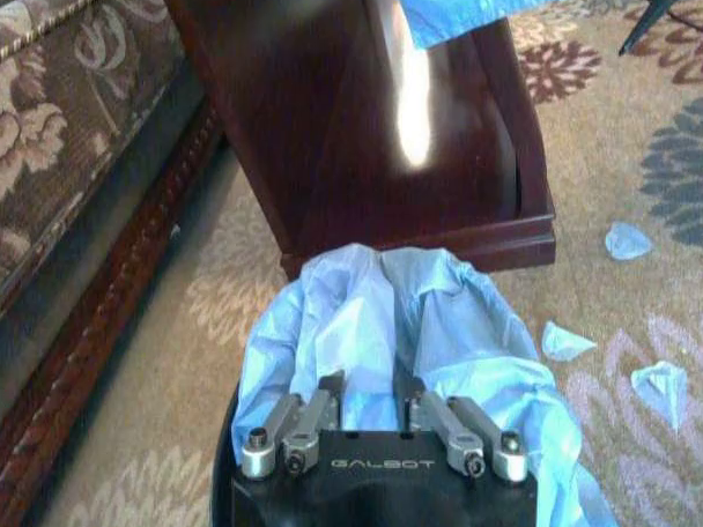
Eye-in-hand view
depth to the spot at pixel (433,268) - 0.278 m
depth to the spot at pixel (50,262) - 0.611 m
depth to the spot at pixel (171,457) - 0.606 m
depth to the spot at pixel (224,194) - 1.036 m
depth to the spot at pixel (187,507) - 0.547 m
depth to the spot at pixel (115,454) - 0.643 m
